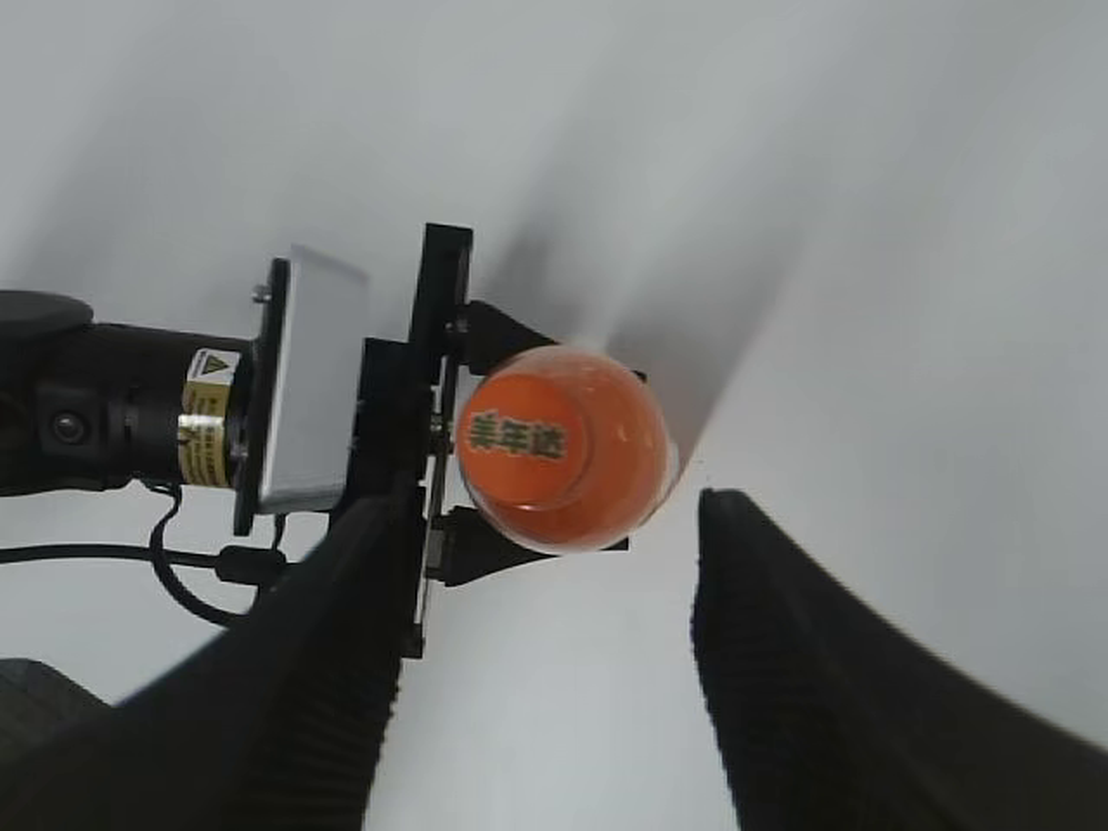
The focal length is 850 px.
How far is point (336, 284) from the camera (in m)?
0.24
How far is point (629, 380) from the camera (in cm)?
25.0
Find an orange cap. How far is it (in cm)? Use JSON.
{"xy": [525, 433], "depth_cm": 19.0}
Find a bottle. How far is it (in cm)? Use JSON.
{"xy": [566, 454], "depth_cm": 19.0}
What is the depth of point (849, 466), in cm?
40.4
